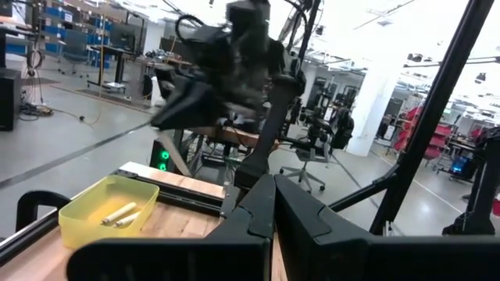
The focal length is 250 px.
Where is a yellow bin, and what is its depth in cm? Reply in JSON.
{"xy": [109, 211], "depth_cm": 57.9}
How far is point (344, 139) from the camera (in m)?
3.019
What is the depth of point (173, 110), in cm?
30.7
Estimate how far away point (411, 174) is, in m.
0.617
